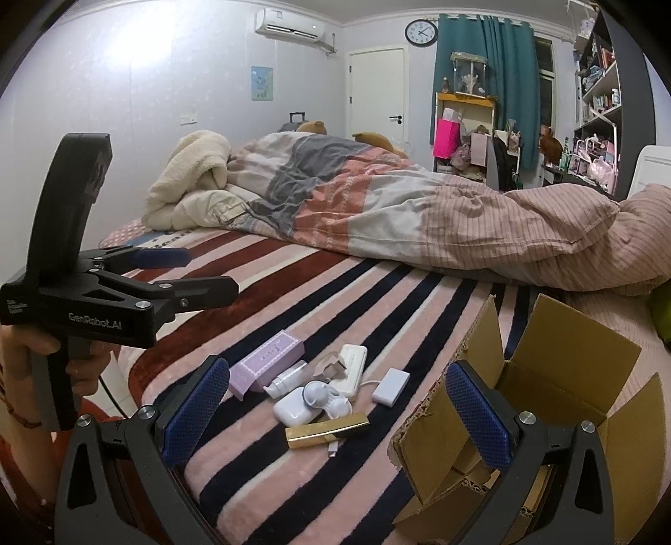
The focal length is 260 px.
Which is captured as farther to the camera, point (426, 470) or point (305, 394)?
point (305, 394)

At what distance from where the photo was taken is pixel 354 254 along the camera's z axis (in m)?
0.574

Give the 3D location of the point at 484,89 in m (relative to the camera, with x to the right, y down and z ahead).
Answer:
(1.472, -1.925, 1.653)

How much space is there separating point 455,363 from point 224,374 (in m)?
0.103

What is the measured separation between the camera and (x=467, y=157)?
204.1 cm

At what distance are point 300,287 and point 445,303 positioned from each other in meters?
0.268

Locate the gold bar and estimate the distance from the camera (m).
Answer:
(327, 430), 0.235 m

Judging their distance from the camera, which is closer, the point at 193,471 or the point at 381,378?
the point at 193,471

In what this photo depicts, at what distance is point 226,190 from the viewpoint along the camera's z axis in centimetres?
75.5

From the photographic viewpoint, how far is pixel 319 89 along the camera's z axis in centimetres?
250.4

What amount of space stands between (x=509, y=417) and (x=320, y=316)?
1.172ft

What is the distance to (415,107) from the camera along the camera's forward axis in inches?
94.52

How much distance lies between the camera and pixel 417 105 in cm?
237.4

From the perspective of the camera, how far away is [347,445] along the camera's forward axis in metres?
0.237

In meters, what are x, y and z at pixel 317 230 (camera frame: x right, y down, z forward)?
(-0.040, -0.134, 0.611)

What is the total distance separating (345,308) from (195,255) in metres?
0.411

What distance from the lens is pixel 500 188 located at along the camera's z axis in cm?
149.5

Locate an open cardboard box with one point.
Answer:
[545,403]

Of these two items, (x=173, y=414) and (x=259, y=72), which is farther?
(x=259, y=72)
